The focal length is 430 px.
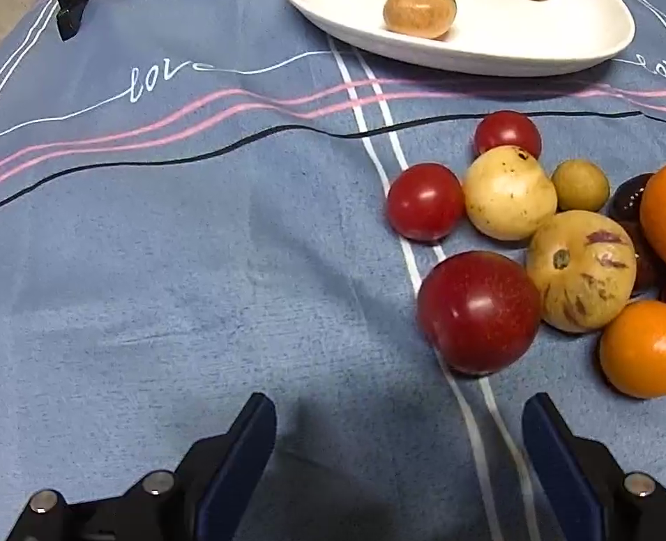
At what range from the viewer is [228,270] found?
0.550 feet

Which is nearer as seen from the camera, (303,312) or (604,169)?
(303,312)

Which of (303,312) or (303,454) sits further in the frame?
(303,312)

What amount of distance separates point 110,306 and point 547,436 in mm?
167

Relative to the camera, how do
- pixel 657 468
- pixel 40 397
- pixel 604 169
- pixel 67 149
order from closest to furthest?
pixel 657 468, pixel 40 397, pixel 604 169, pixel 67 149

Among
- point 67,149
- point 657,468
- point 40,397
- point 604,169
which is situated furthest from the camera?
point 67,149

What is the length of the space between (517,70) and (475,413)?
6.71 inches

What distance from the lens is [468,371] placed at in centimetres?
13.0

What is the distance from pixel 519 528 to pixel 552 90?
228mm

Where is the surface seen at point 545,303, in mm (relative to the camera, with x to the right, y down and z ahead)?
(75, 11, 138)

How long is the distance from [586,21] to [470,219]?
0.732 ft

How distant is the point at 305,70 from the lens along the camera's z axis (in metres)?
0.228

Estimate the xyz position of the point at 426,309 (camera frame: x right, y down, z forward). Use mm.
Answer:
(29, 12, 129)

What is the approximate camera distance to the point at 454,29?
0.786ft

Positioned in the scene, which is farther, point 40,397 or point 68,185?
point 68,185

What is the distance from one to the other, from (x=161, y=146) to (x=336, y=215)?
10.7 centimetres

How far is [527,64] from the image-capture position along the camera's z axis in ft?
0.594

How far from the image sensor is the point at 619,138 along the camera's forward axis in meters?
0.192

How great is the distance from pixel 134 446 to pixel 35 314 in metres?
0.085

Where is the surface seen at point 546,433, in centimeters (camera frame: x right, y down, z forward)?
(5.0, 3.9, 8.8)

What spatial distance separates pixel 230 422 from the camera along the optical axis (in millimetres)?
141

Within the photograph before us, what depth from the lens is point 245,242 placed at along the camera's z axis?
0.570 ft

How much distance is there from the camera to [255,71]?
23.4 cm
